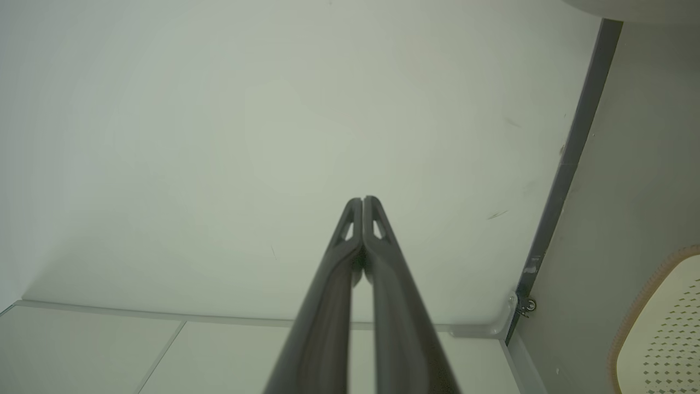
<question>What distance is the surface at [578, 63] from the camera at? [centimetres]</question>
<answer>60.2 centimetres</answer>
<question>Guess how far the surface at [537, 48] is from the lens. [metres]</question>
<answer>0.591 metres</answer>
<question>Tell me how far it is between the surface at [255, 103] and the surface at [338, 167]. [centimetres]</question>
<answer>26.4 centimetres</answer>
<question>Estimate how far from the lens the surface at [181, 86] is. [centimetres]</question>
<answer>65.7 centimetres</answer>
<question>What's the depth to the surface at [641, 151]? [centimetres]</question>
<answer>54.3 centimetres</answer>
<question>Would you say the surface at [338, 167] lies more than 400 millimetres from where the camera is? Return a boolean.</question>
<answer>true</answer>
